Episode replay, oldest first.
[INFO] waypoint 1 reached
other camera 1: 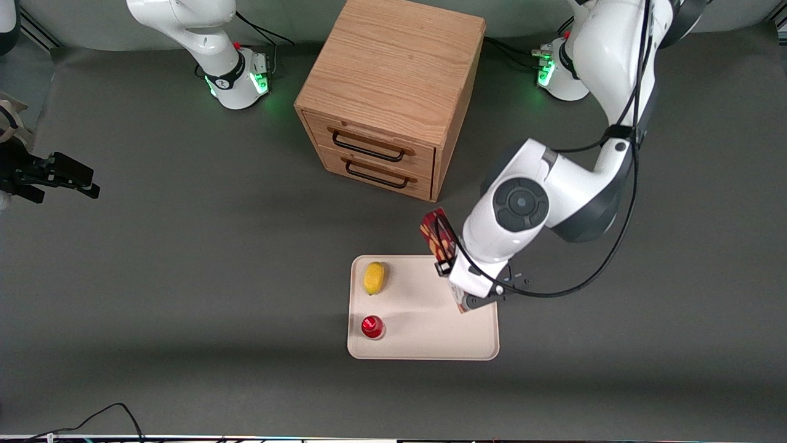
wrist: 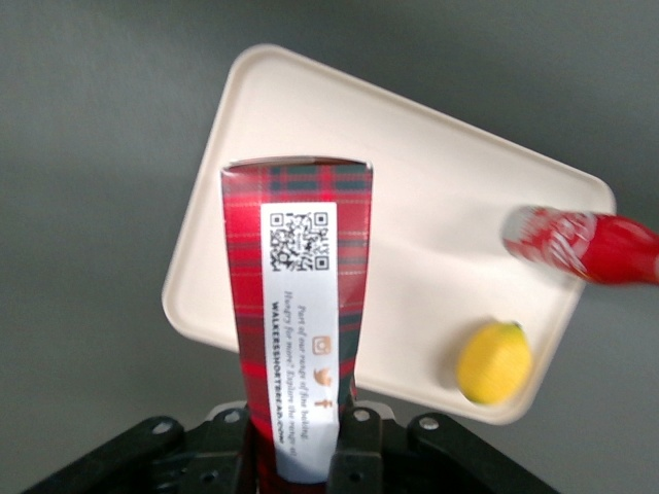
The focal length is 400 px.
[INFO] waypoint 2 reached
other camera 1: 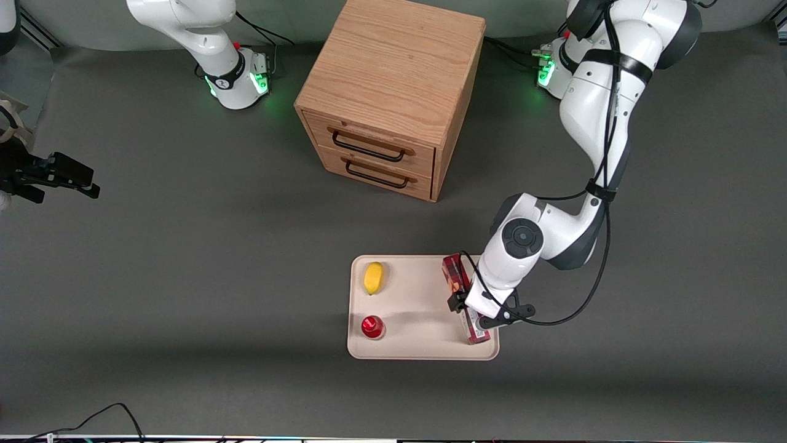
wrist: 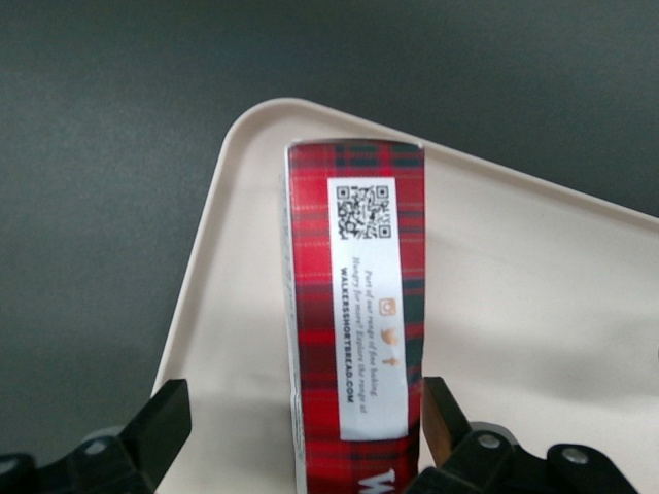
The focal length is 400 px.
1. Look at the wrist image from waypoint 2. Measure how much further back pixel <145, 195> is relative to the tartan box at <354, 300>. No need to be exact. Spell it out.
nine centimetres
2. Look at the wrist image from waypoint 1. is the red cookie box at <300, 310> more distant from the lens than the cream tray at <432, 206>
no
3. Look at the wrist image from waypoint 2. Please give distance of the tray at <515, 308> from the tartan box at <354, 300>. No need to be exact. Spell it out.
fifteen centimetres
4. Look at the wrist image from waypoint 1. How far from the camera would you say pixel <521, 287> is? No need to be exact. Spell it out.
forty centimetres
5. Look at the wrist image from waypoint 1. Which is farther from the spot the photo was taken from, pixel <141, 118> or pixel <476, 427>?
pixel <476, 427>
